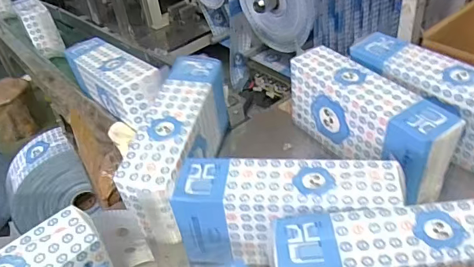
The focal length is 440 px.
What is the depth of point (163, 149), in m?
0.751
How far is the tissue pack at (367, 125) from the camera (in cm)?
81.4
